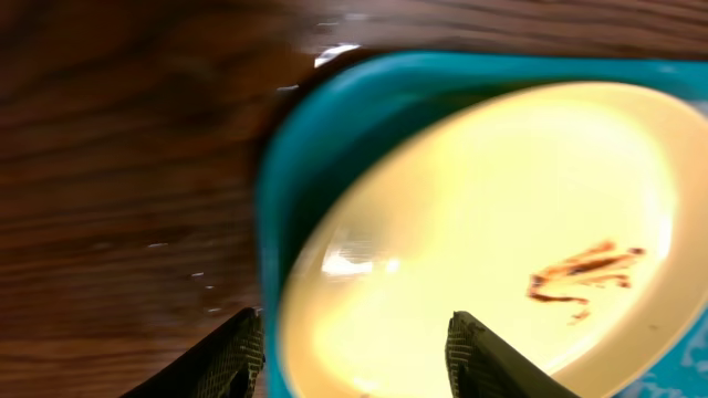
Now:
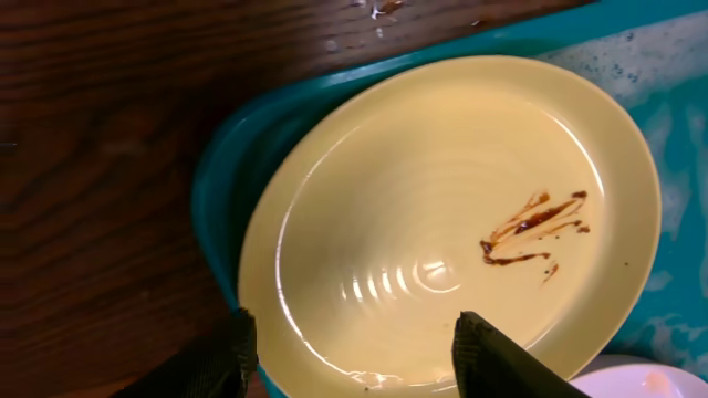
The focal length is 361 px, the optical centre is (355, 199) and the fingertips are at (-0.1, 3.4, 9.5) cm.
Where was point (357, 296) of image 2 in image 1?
[391, 301]
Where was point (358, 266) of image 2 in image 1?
[403, 271]
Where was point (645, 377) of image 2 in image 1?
out of view
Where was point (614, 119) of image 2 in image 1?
out of view
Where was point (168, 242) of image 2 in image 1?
[204, 194]
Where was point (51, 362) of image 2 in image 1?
[7, 301]
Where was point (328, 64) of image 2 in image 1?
[459, 41]
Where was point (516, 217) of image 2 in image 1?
[574, 258]
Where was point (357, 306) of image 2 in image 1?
[389, 310]
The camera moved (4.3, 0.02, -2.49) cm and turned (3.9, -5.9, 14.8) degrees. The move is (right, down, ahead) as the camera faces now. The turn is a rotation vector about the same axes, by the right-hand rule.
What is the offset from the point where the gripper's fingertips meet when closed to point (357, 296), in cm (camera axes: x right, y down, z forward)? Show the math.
In image 1: (391, 301)
Lens distortion: small
With the camera's turn undone = (391, 301) rotated by (-3.9, 5.9, -14.8) degrees = (459, 312)
Shift in x = 459 - 357 = 102 px
Pixels from centre = 459 - 355 = 104 px
Depth = (focal length * move right - pixels from centre * move ahead) / shift = (361 * 4.3 - 104 * (-2.49)) / 102 = (1552.3 - (-258.96)) / 102 = 1811.26 / 102 = 17.8 cm
Right of the camera = (x - centre x) * depth / focal length = (357 - 355) * 17.8 / 361 = 0.1 cm
Down from the camera = (y - centre y) * depth / focal length = (296 - 199) * 17.8 / 361 = 4.8 cm
Offset = (right, down, depth) - fingertips = (0.1, 4.8, 17.8) - (-0.1, 3.4, 9.5) = (0.2, 1.4, 8.3) cm
Between the fingers? no
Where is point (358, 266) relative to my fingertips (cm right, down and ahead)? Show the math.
In image 1: (403, 271)
Lens distortion: small
With the camera's turn undone = (403, 271) rotated by (-3.9, 5.9, -14.8) degrees = (463, 278)
Shift in x = 463 - 358 = 105 px
Pixels from centre = 463 - 355 = 108 px
Depth = (focal length * move right - pixels from centre * move ahead) / shift = (361 * 4.3 - 108 * (-2.49)) / 105 = (1552.3 - (-268.92)) / 105 = 1821.22 / 105 = 17.3 cm
Right of the camera = (x - centre x) * depth / focal length = (358 - 355) * 17.3 / 361 = 0.1 cm
Down from the camera = (y - centre y) * depth / focal length = (266 - 199) * 17.3 / 361 = 3.2 cm
Offset = (right, down, depth) - fingertips = (0.1, 3.2, 17.3) - (-0.1, 3.4, 9.5) = (0.2, -0.2, 7.8) cm
Between the fingers? no
